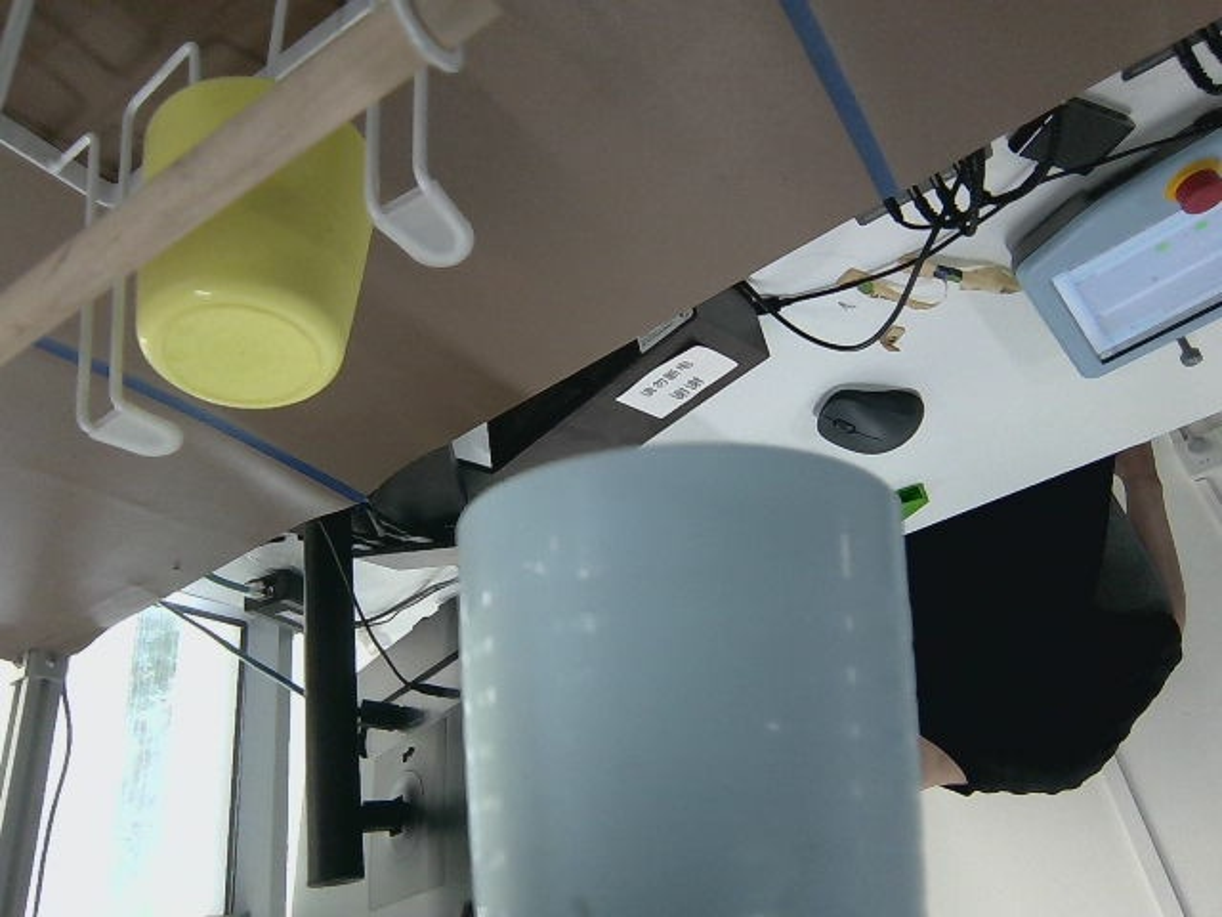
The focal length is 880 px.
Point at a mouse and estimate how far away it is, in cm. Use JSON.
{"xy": [863, 419], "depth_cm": 81.3}
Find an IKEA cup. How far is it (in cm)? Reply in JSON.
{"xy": [243, 310], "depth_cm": 24.2}
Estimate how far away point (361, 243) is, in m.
0.284
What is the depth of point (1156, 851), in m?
1.842
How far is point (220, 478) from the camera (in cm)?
59.0
